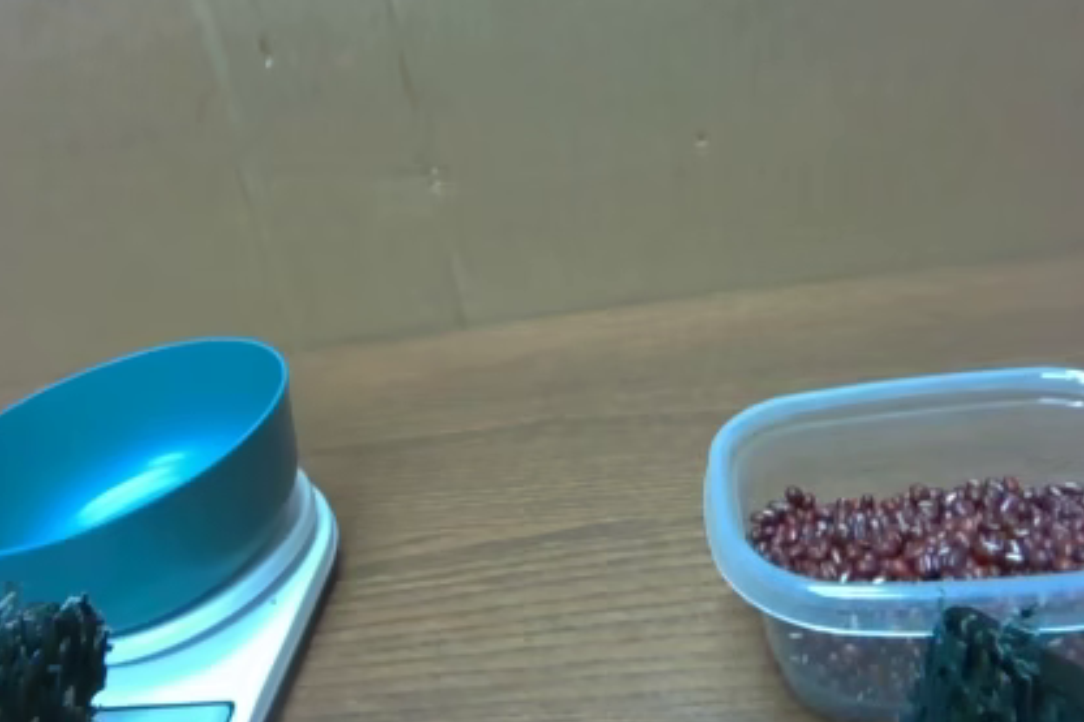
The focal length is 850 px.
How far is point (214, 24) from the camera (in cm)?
58.7
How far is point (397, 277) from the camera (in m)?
0.651
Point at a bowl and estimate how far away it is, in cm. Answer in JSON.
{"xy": [186, 423], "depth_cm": 44.7}
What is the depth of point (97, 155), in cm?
64.2
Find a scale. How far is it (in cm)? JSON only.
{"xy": [201, 665], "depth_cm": 34.1}
